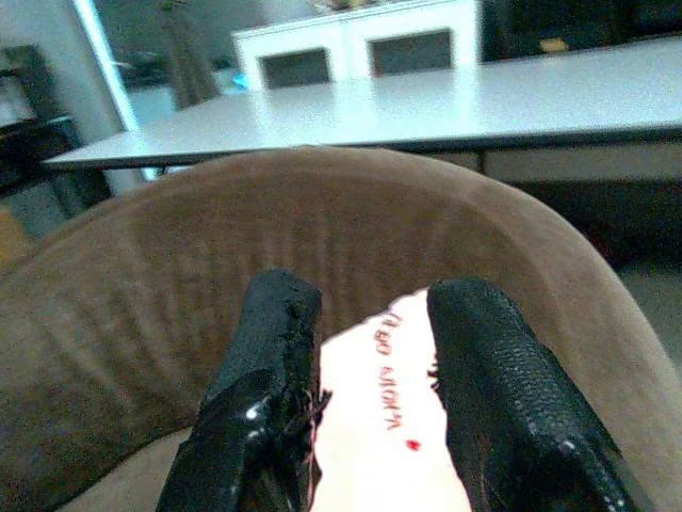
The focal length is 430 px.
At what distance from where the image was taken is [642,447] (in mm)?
303

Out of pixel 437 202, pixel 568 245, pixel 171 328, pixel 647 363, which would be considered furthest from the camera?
pixel 171 328

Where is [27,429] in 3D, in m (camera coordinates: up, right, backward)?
(-0.229, -0.410, -0.556)

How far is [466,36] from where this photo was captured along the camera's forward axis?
1.153 metres

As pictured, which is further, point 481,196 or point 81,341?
point 81,341

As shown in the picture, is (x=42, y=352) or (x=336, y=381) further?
(x=42, y=352)

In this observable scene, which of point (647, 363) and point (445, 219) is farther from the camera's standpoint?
point (445, 219)

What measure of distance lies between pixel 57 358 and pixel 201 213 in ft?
0.893

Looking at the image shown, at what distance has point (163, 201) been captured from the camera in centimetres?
63.9

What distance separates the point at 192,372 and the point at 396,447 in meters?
0.394

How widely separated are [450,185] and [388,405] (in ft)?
0.878

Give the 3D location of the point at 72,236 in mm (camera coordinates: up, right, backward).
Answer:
(22, -392, -621)

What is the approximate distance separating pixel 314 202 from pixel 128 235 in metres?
0.284

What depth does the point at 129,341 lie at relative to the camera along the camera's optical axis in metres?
0.618

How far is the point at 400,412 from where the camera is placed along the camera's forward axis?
370mm

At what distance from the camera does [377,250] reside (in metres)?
0.530

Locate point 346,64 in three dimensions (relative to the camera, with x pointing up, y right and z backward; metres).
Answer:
(0.551, 0.007, -1.273)

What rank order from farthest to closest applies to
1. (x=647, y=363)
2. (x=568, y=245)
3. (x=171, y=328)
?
1. (x=171, y=328)
2. (x=568, y=245)
3. (x=647, y=363)

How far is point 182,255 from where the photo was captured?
61.8 centimetres

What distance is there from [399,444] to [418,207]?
0.267 metres

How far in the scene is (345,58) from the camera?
1266 mm

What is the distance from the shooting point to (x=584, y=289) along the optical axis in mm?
382

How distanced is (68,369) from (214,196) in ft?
1.006
